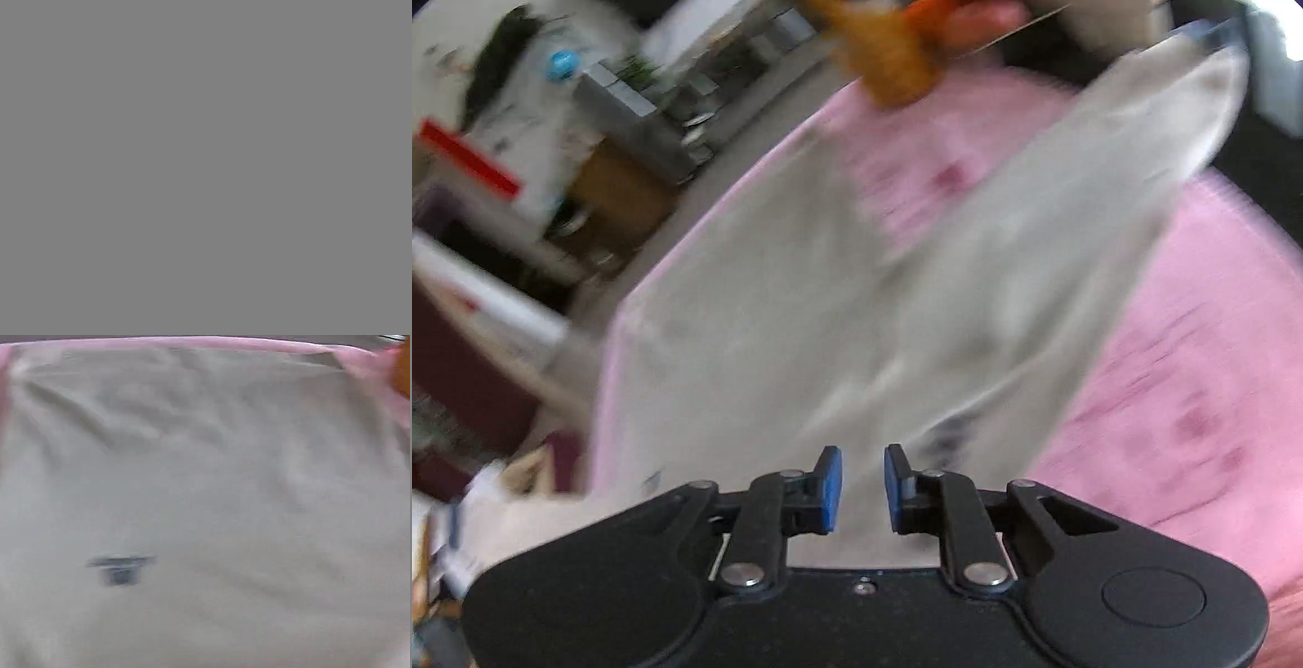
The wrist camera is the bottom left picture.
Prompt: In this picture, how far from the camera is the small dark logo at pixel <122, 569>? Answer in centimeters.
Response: Around 25.4 cm.

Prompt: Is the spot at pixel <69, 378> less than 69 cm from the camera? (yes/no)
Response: Yes.

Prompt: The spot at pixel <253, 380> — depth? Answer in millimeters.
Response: Around 482 mm.

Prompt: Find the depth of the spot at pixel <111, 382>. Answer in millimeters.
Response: Around 443 mm.

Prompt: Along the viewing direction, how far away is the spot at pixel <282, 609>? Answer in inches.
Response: Around 9.7 in.

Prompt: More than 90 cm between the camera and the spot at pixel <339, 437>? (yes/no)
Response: No.

